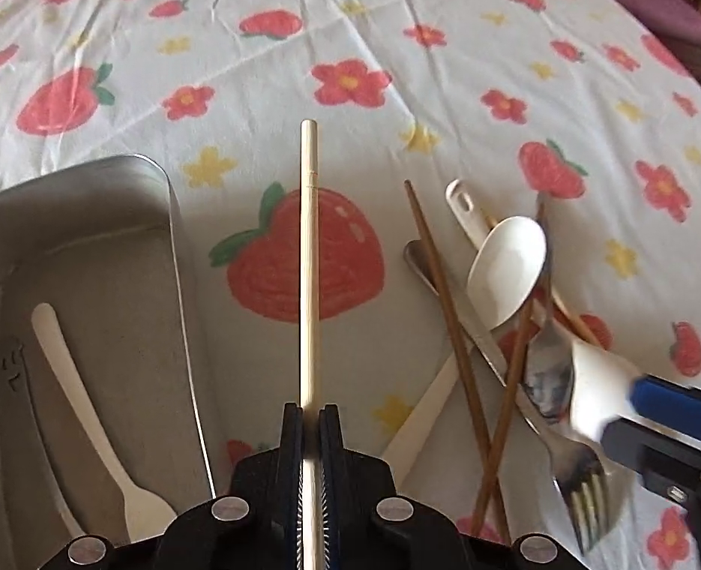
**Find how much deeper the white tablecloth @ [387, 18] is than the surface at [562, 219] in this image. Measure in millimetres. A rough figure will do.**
86 mm

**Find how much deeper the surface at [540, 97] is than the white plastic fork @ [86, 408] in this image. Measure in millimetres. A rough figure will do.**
138 mm

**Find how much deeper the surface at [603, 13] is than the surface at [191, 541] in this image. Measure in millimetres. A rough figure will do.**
357 mm

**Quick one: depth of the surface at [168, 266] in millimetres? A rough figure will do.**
216 mm

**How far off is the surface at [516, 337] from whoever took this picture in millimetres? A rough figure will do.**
211 mm

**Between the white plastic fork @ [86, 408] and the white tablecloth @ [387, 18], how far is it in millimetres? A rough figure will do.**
357 mm

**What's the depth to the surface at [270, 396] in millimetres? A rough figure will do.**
193 mm

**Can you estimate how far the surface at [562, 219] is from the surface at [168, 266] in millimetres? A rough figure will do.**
223 mm

